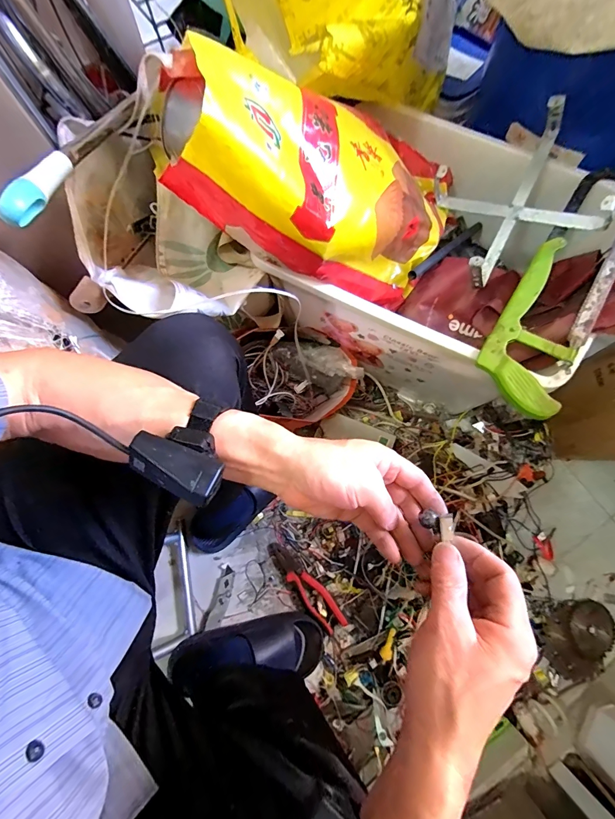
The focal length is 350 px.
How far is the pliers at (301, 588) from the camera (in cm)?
68.5
